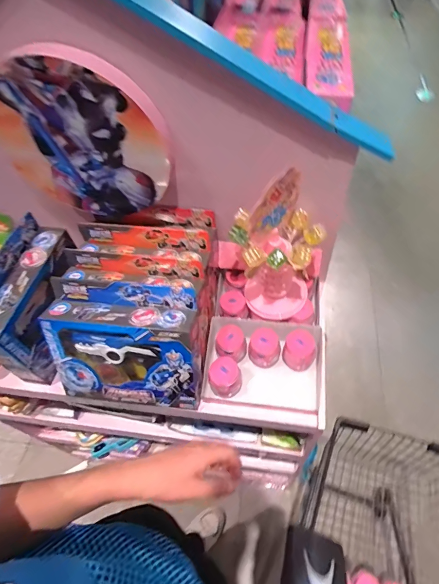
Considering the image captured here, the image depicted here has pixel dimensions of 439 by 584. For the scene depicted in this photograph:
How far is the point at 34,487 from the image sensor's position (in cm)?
45.1

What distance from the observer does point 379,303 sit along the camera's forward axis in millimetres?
2081

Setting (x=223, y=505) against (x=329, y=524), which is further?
(x=223, y=505)

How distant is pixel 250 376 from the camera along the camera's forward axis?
30.18 inches

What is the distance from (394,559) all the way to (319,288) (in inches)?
36.95

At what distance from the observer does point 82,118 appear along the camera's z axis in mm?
542

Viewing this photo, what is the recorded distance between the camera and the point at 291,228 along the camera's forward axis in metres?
0.667

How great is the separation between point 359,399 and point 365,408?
0.047m

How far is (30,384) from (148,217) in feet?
1.416

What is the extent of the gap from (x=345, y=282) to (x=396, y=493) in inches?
46.15

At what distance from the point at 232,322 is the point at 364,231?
5.892ft

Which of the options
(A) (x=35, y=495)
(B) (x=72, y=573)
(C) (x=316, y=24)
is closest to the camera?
(B) (x=72, y=573)

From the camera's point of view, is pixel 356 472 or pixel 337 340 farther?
pixel 337 340

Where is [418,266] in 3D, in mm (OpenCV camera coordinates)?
(1237, -160, 2139)

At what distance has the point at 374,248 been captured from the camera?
2227 millimetres

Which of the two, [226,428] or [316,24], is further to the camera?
[226,428]

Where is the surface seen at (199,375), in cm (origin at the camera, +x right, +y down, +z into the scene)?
(-3.7, 16.1, 70.9)

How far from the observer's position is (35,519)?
0.430 m

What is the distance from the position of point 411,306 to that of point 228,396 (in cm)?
174.4

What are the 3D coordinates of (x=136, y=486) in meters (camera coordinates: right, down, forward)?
(-0.101, 0.239, 0.458)

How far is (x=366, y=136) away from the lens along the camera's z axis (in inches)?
20.70

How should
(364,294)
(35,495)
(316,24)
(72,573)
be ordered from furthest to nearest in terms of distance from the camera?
(364,294) → (316,24) → (35,495) → (72,573)

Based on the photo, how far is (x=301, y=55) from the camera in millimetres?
584
